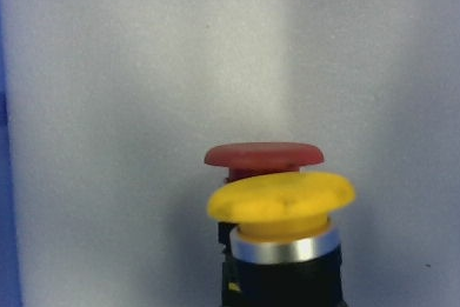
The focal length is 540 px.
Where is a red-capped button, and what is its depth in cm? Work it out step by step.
Position in the image: (252, 158)
Edges: (213, 165), (319, 150)
Apparent size = sqrt((319 - 213)**2 + (165 - 150)**2) = 107 px
Real size ~ 3.5 cm
Depth = focal length * real size / apparent size = 540 * 3.5 / 107 = 17.7 cm
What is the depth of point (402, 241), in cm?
21.2
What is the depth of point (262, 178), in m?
0.145
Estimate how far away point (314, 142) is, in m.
0.206
